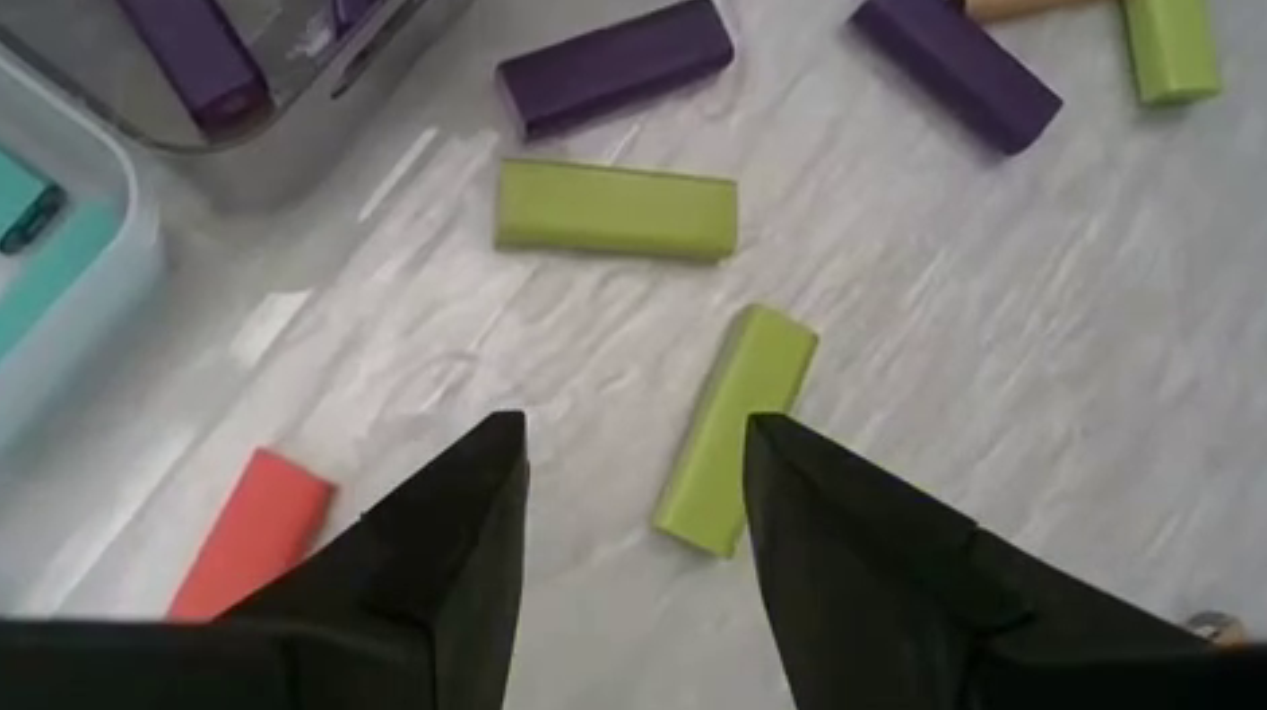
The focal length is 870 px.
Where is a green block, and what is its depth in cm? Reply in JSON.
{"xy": [757, 375], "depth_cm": 26.5}
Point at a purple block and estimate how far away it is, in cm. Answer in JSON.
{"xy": [918, 30], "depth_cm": 29.6}
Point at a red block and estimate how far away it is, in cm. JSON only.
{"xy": [267, 525], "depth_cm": 23.9}
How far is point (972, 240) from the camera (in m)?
0.300
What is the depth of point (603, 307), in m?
0.278
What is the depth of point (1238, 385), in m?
0.305
